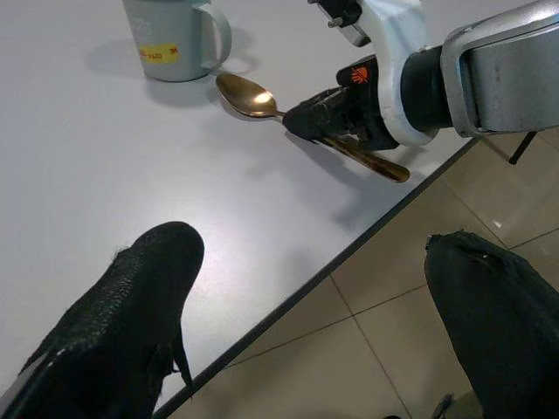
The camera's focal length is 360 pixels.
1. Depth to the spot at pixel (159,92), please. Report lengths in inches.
12.3 inches
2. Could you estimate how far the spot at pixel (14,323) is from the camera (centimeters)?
18.7 centimeters
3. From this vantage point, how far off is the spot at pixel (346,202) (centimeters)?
24.4 centimeters
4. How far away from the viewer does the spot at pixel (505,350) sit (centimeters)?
6.7 centimeters
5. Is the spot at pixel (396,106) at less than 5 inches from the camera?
no
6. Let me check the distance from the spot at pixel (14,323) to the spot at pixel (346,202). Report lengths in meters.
0.202 meters
